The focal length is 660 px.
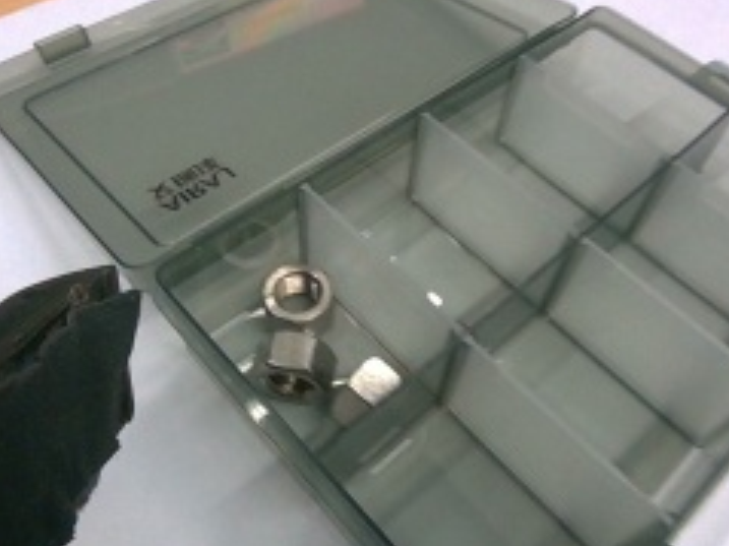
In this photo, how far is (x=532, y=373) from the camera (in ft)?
0.667

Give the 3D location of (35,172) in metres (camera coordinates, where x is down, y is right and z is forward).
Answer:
(-0.036, -0.117, 0.238)

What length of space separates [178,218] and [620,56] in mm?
174

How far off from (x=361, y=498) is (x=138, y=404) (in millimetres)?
69

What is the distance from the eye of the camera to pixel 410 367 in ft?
0.652

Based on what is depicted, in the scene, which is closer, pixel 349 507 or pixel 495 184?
pixel 349 507

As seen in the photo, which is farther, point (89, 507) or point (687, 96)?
point (687, 96)

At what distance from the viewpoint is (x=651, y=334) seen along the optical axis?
7.21 inches

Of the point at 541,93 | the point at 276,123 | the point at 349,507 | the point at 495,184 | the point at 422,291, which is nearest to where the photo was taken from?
the point at 349,507

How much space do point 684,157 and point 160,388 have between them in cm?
17.9

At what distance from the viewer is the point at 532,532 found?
177mm

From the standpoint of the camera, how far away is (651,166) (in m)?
0.210

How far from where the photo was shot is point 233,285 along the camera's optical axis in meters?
0.210

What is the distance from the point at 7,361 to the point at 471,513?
0.142m

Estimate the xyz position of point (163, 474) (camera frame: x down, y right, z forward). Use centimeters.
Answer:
(5.5, -5.4, 18.1)

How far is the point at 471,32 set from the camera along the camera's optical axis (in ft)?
0.951

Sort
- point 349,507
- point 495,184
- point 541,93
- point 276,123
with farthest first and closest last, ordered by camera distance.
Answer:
point 276,123 → point 541,93 → point 495,184 → point 349,507

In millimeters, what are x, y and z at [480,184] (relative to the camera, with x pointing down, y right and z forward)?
(-28, 36, 206)

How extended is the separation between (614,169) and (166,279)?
0.150m

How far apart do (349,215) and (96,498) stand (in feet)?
0.385

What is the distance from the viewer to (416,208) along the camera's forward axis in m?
0.236

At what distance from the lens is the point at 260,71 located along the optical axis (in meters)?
0.270

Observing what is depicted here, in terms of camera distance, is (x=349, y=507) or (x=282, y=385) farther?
(x=282, y=385)
